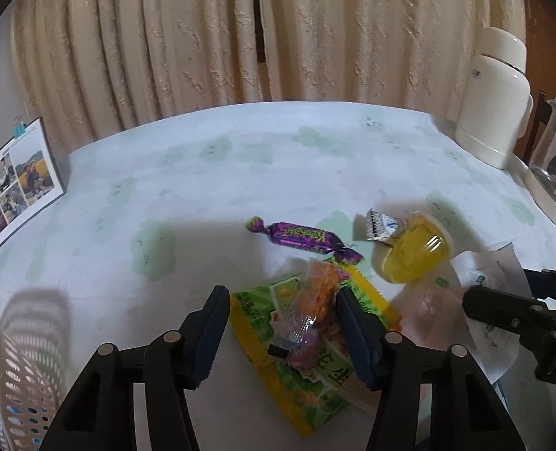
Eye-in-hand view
In this image, the depth of point <237, 184> is roughly 231 millimeters.
Between point <405, 75> and point <456, 284>, the object deeper in the scene is point <405, 75>.
Checking point <298, 355> against point <332, 199>, the one with less depth is point <298, 355>.
